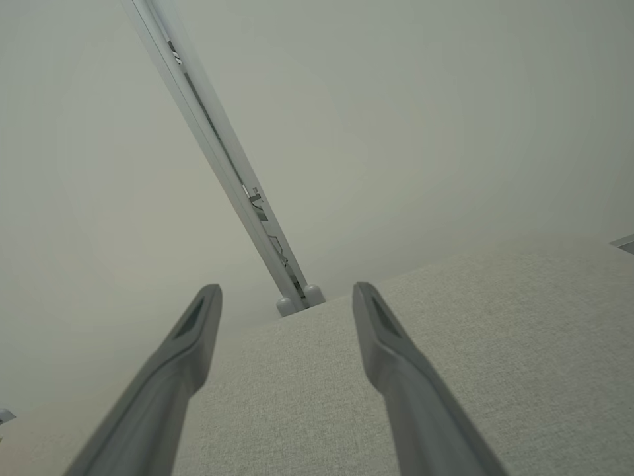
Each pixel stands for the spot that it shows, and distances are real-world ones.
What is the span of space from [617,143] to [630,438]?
2.235ft

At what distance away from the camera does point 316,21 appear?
580 mm

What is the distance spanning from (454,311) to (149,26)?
26.00 inches

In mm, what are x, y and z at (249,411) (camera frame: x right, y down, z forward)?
(-69, 179, 317)

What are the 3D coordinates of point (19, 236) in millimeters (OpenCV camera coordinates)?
(-670, -7, 658)

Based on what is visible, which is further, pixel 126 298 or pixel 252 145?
pixel 126 298

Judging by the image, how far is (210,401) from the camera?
1.148 ft

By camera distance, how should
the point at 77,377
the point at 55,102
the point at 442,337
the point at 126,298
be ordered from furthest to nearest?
the point at 77,377
the point at 126,298
the point at 55,102
the point at 442,337

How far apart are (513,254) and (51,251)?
88.2 centimetres

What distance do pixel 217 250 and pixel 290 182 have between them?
0.732 feet

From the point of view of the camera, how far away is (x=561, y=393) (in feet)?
0.790

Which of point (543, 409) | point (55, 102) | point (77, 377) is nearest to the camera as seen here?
point (543, 409)

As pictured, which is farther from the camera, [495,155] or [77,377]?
[77,377]

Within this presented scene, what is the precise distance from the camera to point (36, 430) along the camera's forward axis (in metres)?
0.438

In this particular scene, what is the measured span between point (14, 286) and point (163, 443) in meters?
0.950

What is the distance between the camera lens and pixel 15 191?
62.7 cm

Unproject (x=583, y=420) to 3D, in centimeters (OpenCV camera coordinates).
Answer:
(17.8, 12.2, 21.9)

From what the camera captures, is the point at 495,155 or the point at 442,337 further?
the point at 495,155

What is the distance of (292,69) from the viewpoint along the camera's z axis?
604 millimetres

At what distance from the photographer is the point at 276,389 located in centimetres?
33.4

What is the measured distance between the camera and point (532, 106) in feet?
2.122

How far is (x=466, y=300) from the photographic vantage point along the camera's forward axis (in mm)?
364

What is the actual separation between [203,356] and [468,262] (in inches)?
16.41
